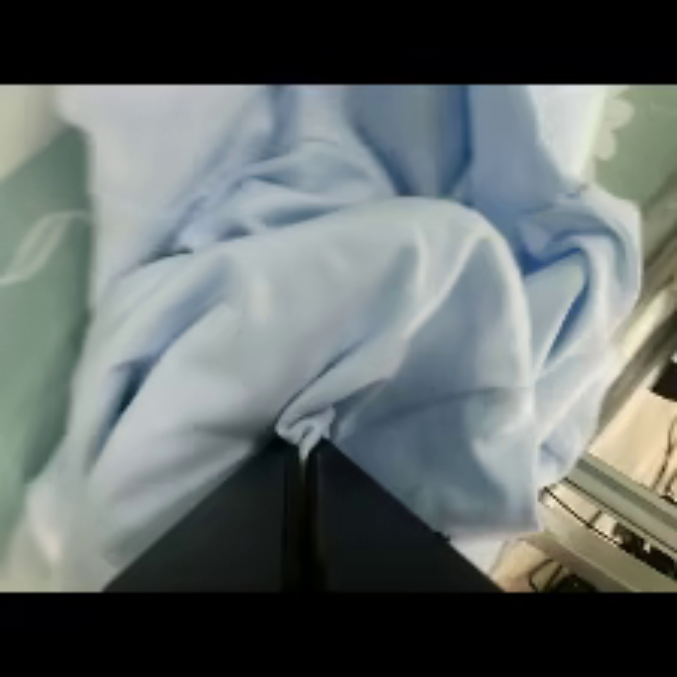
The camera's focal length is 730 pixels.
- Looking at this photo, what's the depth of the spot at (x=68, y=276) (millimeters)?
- Approx. 187 mm
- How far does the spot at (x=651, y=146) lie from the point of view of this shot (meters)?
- Approx. 0.401 m
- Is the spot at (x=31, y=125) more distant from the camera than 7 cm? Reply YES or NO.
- YES
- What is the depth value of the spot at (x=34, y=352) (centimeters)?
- Approx. 19.1 cm
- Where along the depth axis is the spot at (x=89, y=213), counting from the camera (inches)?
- Approx. 7.2 in
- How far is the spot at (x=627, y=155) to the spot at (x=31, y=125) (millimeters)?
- Approx. 325 mm
